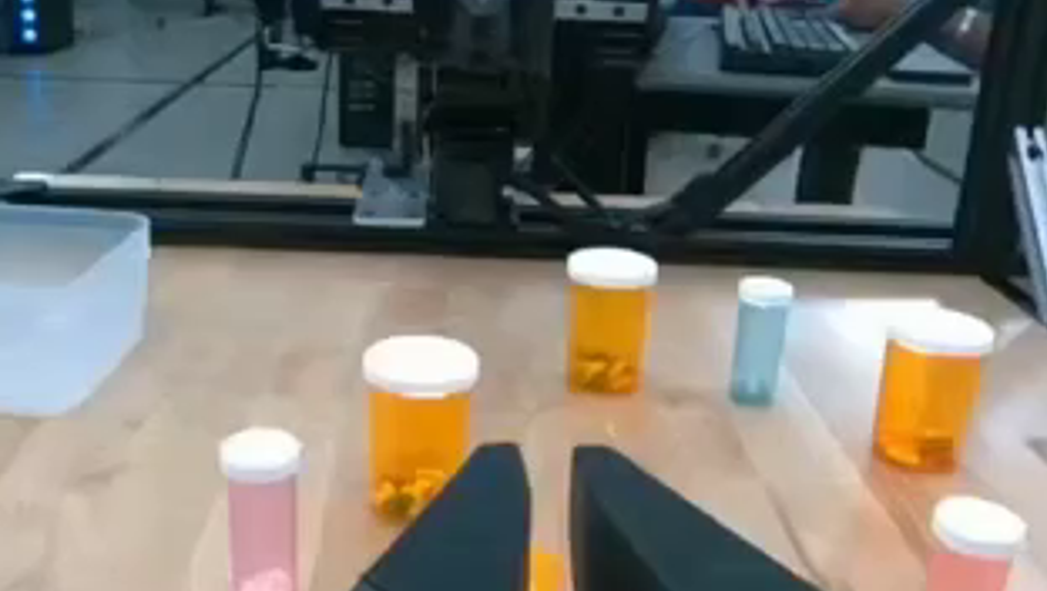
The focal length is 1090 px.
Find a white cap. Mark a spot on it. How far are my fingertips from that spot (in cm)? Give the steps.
Where the fingertips would meet: pixel (552, 499), depth ≈ 11.0 cm
White cap: pixel (424, 367), depth ≈ 42.1 cm
Ahead = object depth - fingertip depth = 42.1 - 11.0 = 31.1 cm
Right of the fingertips ≈ -2.1 cm
Down from the fingertips ≈ 0.3 cm
Total distance = sqrt(ahead^2 + right^2 + down^2) = sqrt(31.1^2 + (-2.1)^2 + 0.3^2) = 31.2 cm
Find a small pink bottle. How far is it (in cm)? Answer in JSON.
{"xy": [260, 455], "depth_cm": 35.8}
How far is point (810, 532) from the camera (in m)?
0.439
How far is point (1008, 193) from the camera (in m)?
0.734
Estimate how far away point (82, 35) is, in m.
5.543
